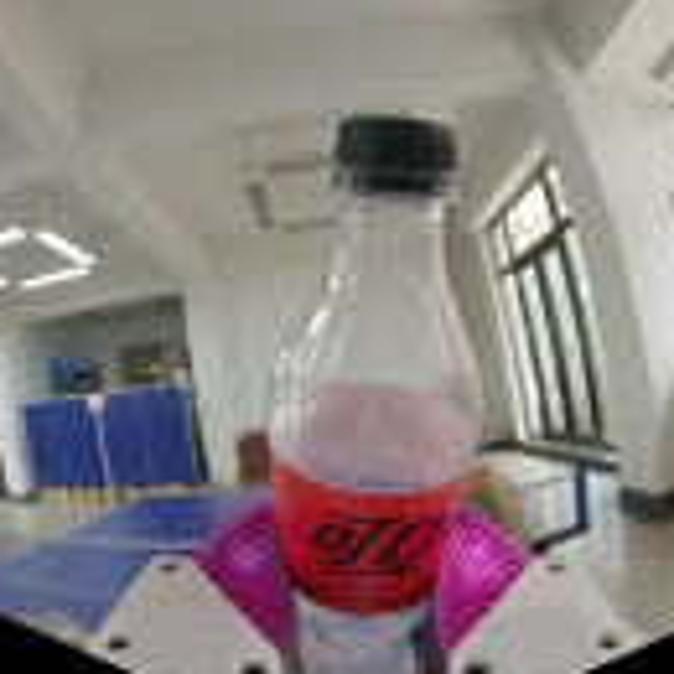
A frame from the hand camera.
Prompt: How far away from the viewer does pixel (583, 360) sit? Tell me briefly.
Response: The camera is separated from pixel (583, 360) by 3.94 m.

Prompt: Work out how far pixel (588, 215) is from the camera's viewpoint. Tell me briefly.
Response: Pixel (588, 215) sits 2.60 m from the camera.

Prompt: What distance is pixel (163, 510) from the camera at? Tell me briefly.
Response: The range from the camera to pixel (163, 510) is 1.87 m.

